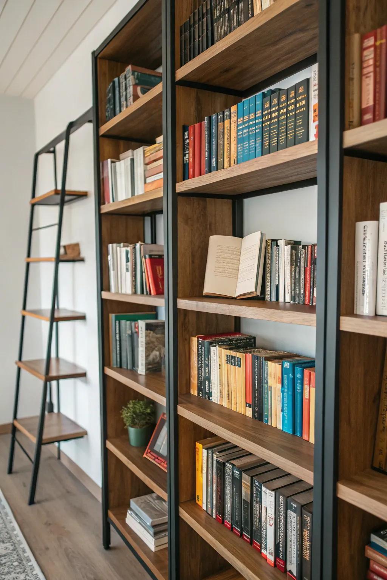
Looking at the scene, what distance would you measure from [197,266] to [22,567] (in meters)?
1.63

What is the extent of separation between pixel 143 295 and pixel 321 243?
105cm

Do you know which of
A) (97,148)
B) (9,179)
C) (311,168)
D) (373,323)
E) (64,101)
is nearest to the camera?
(373,323)

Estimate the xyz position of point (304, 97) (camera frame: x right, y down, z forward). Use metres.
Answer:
(0.27, -0.47, 1.13)

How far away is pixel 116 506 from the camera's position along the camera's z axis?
226 centimetres

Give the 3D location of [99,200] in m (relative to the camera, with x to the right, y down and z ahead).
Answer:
(-0.44, -0.42, 2.14)

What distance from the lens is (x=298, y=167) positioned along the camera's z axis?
119cm

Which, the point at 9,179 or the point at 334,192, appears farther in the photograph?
the point at 9,179

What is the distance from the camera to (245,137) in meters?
1.32

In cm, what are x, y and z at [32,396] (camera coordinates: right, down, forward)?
(-136, 90, 385)

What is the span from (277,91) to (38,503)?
8.36 ft

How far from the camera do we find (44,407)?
8.72ft

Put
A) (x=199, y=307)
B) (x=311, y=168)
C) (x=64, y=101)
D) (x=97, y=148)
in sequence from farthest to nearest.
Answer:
(x=64, y=101) > (x=97, y=148) > (x=199, y=307) > (x=311, y=168)

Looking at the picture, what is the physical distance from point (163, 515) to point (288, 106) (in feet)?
5.54

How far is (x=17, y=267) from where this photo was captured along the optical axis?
3.72m

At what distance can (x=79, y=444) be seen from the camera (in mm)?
3031

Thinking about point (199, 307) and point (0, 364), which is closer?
point (199, 307)

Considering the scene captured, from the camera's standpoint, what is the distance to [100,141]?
2.15 metres

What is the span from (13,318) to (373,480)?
329 centimetres

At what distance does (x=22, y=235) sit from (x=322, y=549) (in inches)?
132

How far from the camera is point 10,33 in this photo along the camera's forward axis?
253 cm

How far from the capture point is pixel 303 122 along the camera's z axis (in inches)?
44.6

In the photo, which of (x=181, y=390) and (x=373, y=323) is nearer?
(x=373, y=323)
